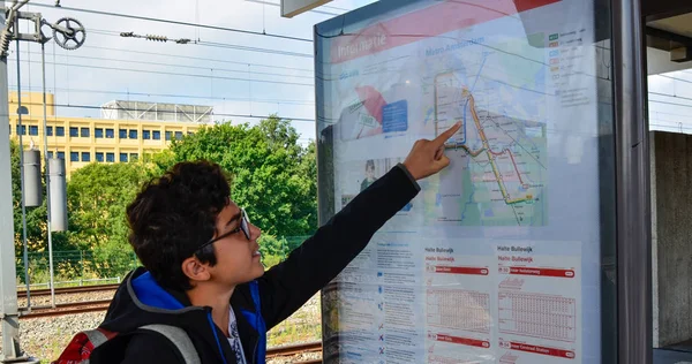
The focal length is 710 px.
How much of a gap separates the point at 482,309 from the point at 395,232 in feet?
1.40

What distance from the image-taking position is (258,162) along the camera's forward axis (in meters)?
37.4

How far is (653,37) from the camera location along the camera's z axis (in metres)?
4.73

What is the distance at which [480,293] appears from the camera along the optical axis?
1.92 metres

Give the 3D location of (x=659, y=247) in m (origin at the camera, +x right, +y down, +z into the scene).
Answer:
(2.74, 0.57, 6.17)

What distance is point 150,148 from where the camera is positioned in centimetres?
6247

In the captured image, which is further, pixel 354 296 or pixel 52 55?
pixel 52 55

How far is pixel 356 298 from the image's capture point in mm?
2402

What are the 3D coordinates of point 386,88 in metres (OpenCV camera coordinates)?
(0.13, -0.30, 2.29)

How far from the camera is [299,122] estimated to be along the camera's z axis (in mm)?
47906

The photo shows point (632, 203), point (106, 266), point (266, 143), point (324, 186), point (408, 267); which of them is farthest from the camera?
point (266, 143)

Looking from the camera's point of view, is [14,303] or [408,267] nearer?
[408,267]

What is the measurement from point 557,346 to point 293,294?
0.91m

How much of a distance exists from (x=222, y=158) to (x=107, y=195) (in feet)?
41.2

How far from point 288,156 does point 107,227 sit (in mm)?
11700

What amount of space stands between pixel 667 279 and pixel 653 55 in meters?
2.39

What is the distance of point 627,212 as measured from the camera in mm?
1544

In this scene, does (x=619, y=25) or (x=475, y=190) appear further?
(x=475, y=190)

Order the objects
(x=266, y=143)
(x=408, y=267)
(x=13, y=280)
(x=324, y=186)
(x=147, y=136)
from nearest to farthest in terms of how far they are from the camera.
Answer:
(x=408, y=267) → (x=324, y=186) → (x=13, y=280) → (x=266, y=143) → (x=147, y=136)

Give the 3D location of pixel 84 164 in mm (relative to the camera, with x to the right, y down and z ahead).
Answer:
(-22750, -1557, 61438)

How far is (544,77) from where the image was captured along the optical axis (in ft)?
5.75

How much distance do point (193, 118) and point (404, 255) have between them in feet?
216

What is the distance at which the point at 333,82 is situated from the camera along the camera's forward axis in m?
2.53
